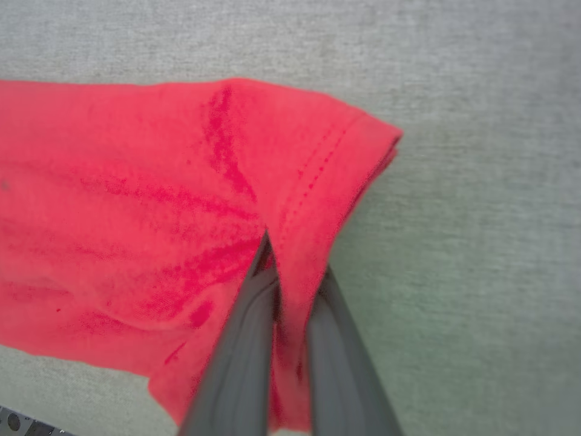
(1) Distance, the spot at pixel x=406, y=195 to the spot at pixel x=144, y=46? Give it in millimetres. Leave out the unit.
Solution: 125
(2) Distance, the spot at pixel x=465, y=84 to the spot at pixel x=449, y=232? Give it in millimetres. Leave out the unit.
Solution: 52
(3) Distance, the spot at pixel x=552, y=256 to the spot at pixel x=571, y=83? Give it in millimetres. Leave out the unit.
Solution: 59
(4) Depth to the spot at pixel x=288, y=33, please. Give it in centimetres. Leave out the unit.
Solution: 11.4
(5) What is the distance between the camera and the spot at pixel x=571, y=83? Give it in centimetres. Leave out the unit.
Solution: 9.8
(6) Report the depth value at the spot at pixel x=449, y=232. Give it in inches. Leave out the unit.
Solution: 4.1
